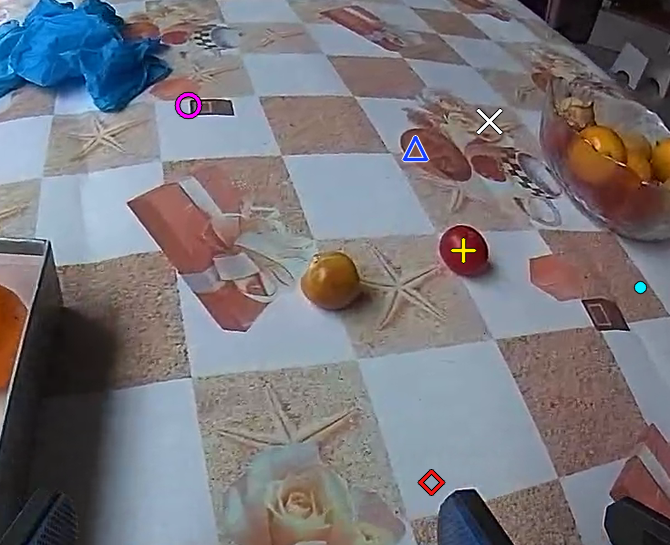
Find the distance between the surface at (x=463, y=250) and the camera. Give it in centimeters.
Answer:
25.2 centimetres.
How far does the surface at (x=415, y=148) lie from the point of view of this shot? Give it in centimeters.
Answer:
33.1 centimetres.
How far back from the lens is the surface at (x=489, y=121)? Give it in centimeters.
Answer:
38.0 centimetres.
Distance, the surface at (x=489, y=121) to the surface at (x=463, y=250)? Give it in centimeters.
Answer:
16.9 centimetres.
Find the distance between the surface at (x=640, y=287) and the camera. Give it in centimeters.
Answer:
28.9 centimetres.
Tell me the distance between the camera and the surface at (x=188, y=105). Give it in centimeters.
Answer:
32.3 centimetres.
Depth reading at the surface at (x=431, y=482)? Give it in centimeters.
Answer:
18.6 centimetres.
